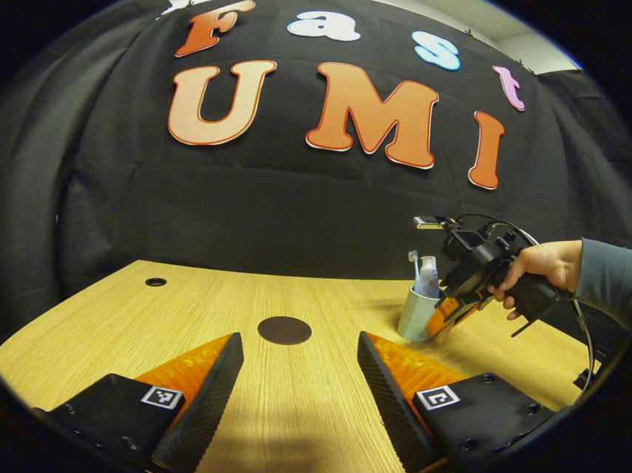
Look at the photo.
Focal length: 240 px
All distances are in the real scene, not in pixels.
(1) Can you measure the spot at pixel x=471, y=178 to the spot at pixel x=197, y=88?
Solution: 94.7 centimetres
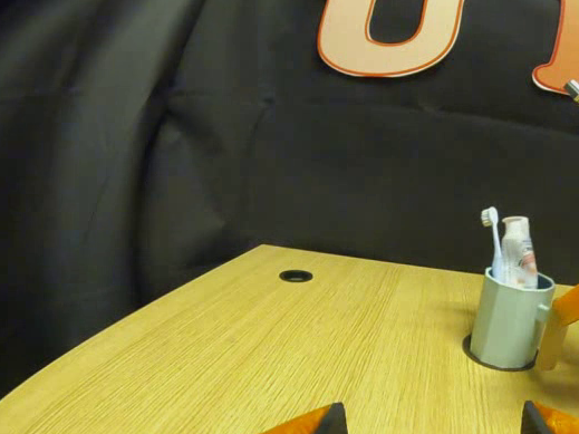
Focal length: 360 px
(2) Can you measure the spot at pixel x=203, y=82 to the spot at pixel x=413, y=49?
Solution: 40.2 centimetres
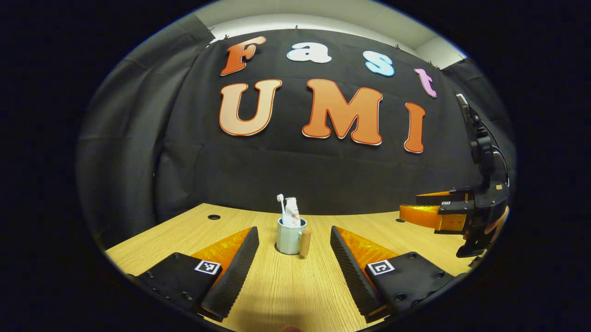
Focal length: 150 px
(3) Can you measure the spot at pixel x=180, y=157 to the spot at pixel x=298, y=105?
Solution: 64.3 centimetres
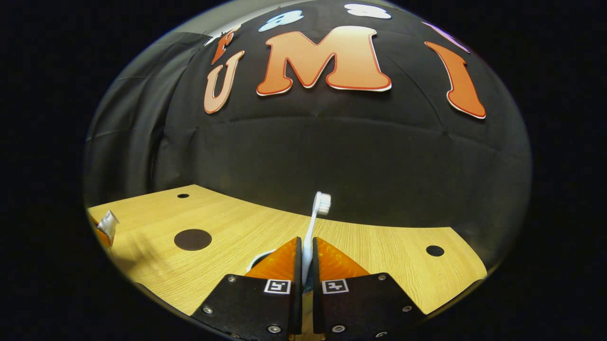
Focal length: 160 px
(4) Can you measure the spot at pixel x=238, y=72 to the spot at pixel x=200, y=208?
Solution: 51.8 centimetres
